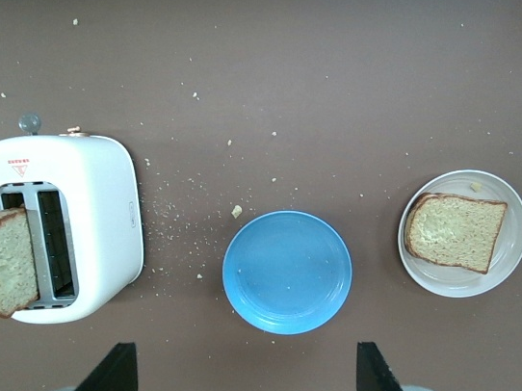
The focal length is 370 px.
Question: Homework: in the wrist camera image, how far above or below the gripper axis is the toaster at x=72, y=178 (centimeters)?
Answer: up by 7.4

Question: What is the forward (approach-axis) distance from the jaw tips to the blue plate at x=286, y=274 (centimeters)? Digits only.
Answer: 41.9

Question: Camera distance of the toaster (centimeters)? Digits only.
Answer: 41.2

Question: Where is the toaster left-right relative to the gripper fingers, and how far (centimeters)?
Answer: left by 21.1

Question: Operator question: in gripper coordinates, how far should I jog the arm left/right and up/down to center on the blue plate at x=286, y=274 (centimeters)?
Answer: right by 3.3 / down by 7.8

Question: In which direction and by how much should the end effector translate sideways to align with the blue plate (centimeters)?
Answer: right by 3.3

